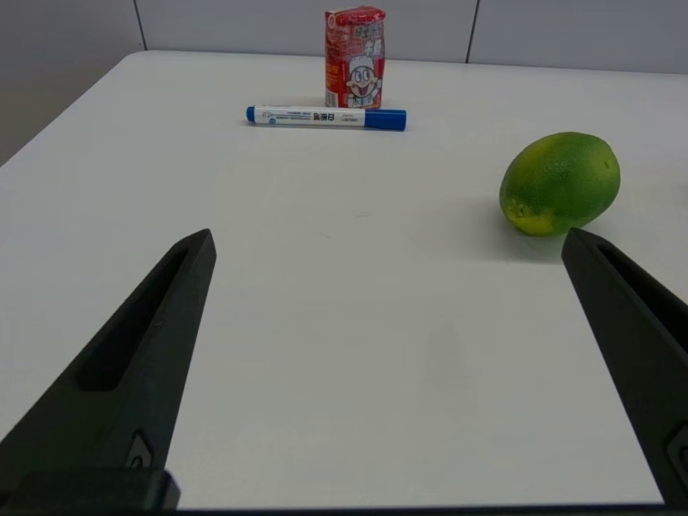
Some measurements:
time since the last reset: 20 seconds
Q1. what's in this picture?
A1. a white table with a green fruit, a blue and white marker and a red container with a cartoon face on it, seen between two dark gripper fingers.

Q2. What's the depth to the point near column 355, row 57 (cm)? Answer in JSON.
A2. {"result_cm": 42.2}

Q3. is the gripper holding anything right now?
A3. no, its jaws are open with nothing between them.

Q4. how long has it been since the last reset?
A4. 20 seconds

